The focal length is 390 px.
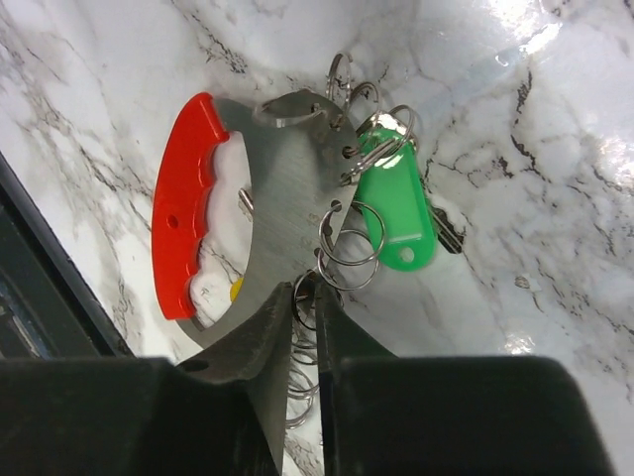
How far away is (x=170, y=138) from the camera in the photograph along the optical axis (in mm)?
160

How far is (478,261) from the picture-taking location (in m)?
0.128

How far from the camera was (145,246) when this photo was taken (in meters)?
0.201

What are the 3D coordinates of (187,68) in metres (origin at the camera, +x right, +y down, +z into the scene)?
(-0.053, -0.069, 0.156)

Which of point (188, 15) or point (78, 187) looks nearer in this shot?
point (188, 15)

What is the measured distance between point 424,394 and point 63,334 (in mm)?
309

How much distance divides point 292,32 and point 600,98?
0.312 ft

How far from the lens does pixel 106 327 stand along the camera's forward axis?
0.249m

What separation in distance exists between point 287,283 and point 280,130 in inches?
2.16

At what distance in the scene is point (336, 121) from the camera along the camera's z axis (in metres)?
0.127

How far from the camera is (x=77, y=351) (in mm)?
270

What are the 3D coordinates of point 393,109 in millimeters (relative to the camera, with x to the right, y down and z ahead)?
(24, -42, 124)

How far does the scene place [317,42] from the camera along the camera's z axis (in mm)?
130

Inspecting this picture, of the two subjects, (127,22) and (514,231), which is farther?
(127,22)

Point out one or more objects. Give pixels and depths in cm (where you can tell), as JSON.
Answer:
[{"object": "keyring", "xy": [288, 189]}, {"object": "green key", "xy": [396, 212], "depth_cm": 13.0}]

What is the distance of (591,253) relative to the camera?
0.112 metres

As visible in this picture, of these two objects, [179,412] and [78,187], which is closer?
[179,412]

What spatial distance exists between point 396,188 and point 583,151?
0.173 feet
